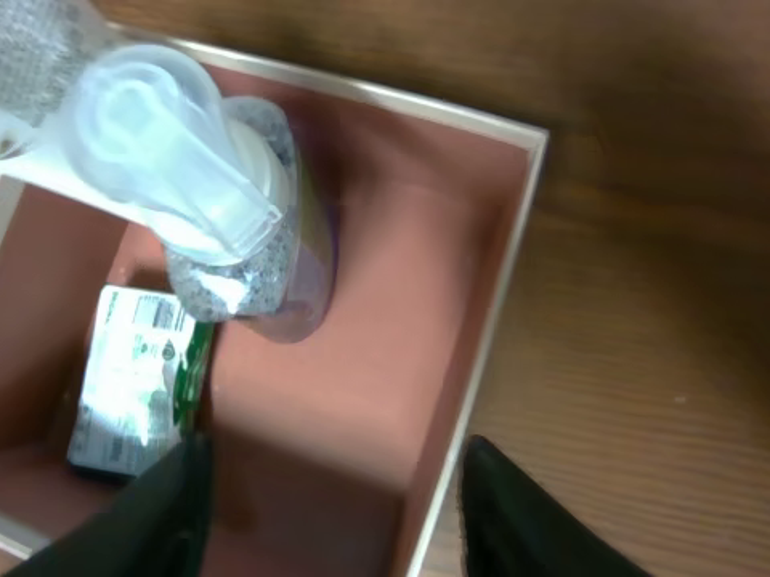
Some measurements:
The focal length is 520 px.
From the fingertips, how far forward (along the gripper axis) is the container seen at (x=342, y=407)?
135 mm

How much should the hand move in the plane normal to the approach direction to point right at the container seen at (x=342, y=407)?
right 3 mm / down 89 mm

